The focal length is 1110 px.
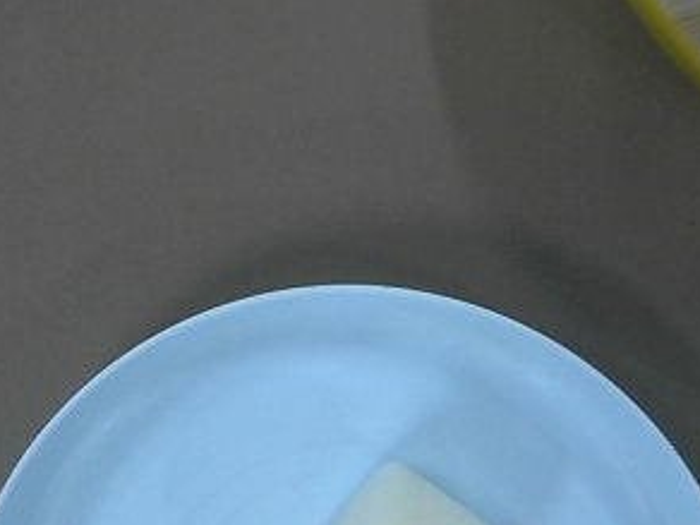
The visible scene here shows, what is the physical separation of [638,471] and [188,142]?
13.1 centimetres

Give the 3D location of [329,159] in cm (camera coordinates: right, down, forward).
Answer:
(-0.5, -2.5, 27.1)

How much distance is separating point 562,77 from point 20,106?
0.133 metres

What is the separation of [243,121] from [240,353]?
5.6cm

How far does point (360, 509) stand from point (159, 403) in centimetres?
5.3

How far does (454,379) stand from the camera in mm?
264

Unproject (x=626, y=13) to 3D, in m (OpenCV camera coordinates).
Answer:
(0.067, -0.061, 0.268)

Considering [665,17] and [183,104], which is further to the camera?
[183,104]

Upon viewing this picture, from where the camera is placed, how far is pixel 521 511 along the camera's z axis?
10.53 inches

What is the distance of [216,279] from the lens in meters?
0.274

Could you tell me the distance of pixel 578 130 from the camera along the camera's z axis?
0.271 metres

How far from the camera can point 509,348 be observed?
261 mm

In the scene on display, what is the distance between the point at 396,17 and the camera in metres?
0.268

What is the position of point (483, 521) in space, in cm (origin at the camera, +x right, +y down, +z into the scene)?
(3.1, 6.0, 26.7)

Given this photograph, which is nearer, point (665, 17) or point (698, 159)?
point (665, 17)

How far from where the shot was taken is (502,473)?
26.7 cm

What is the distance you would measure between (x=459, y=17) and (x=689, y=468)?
0.404 ft

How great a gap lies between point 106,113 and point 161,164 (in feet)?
0.060

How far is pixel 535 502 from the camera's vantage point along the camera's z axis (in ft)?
0.876

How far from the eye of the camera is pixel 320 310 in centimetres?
26.1
